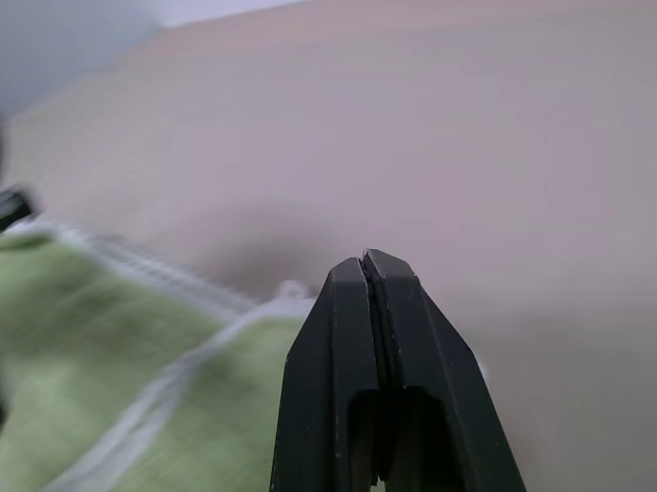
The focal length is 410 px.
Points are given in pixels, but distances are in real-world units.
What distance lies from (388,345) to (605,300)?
0.423 ft

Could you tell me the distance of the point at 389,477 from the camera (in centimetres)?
6.6

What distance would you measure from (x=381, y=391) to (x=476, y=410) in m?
0.014

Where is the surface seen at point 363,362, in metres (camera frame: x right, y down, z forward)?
(0.005, 0.018, 0.061)

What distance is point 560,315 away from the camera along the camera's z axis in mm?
154

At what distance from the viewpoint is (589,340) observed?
14.4 cm

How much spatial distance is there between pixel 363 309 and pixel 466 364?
0.061 feet

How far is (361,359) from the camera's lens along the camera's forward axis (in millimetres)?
62

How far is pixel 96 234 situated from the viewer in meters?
0.290

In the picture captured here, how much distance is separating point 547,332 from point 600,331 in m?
0.017

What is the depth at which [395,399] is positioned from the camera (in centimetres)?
6.1

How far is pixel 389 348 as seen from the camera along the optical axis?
6.5 cm

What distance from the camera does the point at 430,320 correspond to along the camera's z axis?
7.0cm

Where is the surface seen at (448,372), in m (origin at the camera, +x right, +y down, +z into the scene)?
(0.018, 0.019, 0.062)

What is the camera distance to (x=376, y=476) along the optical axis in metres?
0.063

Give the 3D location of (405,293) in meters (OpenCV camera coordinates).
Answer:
(0.014, 0.008, 0.074)
